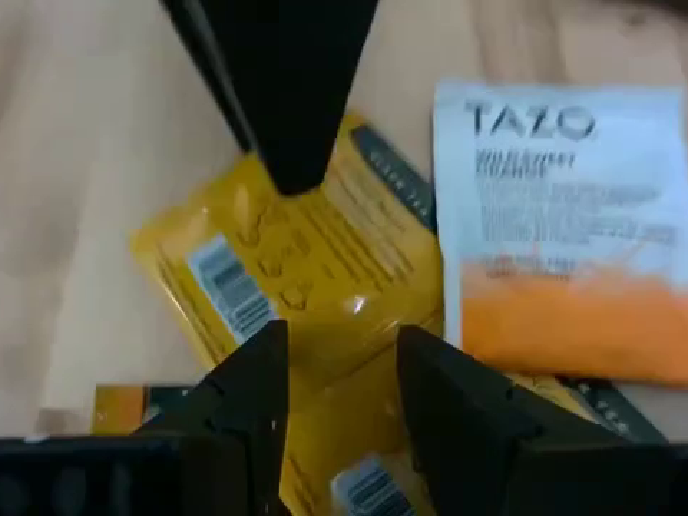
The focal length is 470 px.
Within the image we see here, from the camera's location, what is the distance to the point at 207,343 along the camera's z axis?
0.368 ft

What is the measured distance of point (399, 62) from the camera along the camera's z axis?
0.14 metres

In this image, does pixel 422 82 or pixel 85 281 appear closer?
pixel 85 281

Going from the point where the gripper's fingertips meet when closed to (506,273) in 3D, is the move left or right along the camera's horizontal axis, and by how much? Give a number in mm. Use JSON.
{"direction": "right", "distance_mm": 38}

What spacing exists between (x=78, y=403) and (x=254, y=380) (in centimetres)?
6.4

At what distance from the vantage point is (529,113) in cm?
13.4

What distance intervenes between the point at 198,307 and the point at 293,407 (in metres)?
0.04

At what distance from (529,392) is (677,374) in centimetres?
5.2

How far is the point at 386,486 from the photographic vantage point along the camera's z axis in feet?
0.32

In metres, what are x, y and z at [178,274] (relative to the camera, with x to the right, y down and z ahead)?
(-0.043, 0.004, 0.118)

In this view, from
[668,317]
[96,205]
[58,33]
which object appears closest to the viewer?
[668,317]

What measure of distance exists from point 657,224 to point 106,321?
0.14 meters

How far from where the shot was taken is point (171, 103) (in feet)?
0.47

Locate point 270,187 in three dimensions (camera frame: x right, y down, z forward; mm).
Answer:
(-20, -19, 124)

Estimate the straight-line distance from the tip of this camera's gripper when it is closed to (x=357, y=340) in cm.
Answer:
0.2

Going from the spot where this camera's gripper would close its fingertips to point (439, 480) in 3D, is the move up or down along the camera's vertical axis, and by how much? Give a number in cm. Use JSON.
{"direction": "down", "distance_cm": 2.0}

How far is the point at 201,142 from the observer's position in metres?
0.14

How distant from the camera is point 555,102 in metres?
0.14

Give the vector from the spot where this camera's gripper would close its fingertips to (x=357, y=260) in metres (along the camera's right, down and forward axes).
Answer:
(0.002, -0.020, 0.007)

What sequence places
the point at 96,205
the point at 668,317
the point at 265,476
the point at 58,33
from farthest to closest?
1. the point at 58,33
2. the point at 96,205
3. the point at 668,317
4. the point at 265,476

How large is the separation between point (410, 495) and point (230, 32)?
96 mm

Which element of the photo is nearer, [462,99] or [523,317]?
[523,317]

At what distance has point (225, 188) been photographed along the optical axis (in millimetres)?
124

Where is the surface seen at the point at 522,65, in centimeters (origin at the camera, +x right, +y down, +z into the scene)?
(5.3, -5.7, 14.3)

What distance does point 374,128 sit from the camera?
13.6cm
